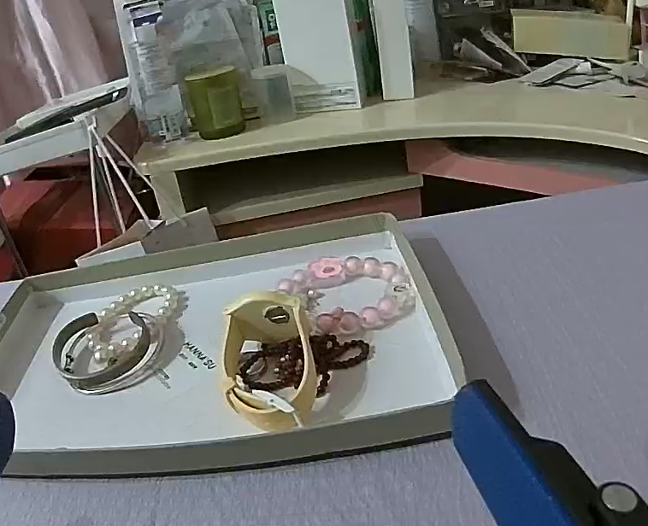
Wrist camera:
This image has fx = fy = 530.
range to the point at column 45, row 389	0.304 m
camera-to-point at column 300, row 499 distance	0.222 m
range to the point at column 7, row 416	0.094 m
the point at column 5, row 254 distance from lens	0.708 m
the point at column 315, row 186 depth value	0.771 m
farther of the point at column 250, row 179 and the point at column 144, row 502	the point at column 250, row 179
